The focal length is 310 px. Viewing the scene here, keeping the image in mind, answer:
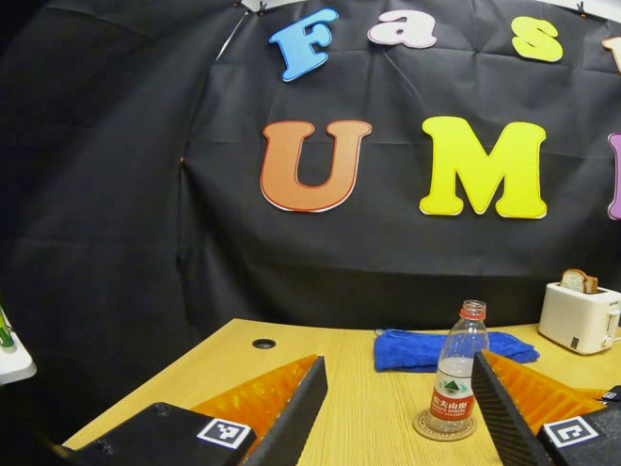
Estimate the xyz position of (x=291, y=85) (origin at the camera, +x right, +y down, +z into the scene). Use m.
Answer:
(-0.092, -0.507, 0.830)

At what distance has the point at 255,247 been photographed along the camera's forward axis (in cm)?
78.8

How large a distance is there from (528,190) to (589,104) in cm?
42.7

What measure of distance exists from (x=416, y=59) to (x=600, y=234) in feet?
2.629

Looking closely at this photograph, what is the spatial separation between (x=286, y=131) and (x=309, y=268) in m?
0.428

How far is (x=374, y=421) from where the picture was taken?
33.3 cm

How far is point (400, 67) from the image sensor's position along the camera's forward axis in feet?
2.389

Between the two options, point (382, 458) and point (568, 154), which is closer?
point (382, 458)

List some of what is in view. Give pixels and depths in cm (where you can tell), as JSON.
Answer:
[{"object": "round coaster", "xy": [421, 428], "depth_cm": 29.6}, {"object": "clear water bottle", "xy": [453, 378]}]

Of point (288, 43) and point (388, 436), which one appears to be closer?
point (388, 436)

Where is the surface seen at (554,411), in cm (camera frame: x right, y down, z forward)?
(7.7, 7.3, 6.0)

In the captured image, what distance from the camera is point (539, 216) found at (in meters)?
0.603

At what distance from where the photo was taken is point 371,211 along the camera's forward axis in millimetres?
726

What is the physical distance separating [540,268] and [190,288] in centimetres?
97.9

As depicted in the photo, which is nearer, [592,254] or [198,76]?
[592,254]

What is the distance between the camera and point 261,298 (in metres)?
0.806

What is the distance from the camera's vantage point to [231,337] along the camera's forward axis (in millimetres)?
658

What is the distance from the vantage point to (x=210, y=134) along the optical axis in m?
0.847
